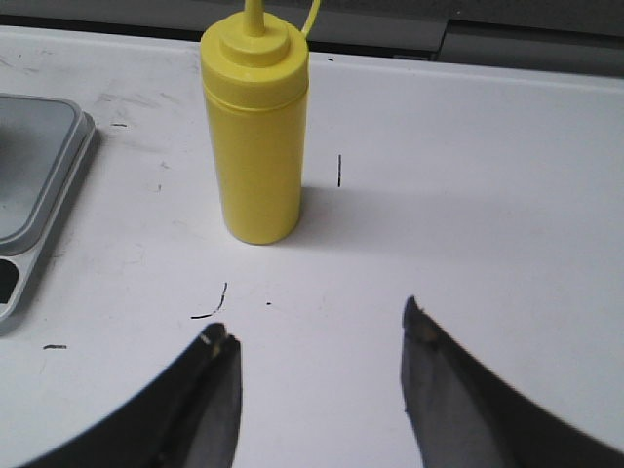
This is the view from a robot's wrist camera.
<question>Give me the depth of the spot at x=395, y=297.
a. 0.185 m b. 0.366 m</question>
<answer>b. 0.366 m</answer>
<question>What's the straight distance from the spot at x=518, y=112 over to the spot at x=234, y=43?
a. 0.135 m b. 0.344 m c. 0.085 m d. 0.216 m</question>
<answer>b. 0.344 m</answer>
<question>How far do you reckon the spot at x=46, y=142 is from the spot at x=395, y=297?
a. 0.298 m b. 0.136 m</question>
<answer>a. 0.298 m</answer>
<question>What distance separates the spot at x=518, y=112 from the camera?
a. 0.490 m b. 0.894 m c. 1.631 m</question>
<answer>a. 0.490 m</answer>
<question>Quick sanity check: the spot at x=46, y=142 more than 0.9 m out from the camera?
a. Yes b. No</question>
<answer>b. No</answer>
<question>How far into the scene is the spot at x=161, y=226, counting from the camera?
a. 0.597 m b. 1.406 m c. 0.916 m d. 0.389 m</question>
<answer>d. 0.389 m</answer>
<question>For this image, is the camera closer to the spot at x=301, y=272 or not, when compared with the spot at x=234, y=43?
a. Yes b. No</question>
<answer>b. No</answer>
